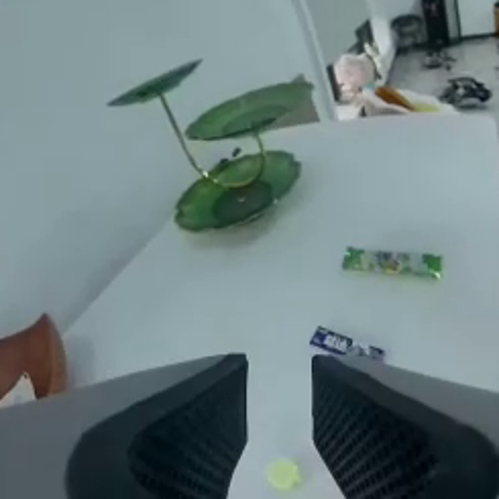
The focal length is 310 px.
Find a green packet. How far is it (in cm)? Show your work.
Location: (394, 263)
Edge pixels: (342, 260), (442, 267)
Size in the image = sqrt((442 - 342)^2 + (267 - 260)^2) = 100 px
Real size: about 11.9 cm
Depth = focal length * real size / size in the image = 310 * 11.9 / 100 = 36.9 cm
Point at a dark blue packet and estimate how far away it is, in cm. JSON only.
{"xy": [345, 345], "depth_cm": 28.6}
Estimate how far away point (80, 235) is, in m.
0.588
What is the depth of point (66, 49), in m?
0.544
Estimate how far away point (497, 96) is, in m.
2.686
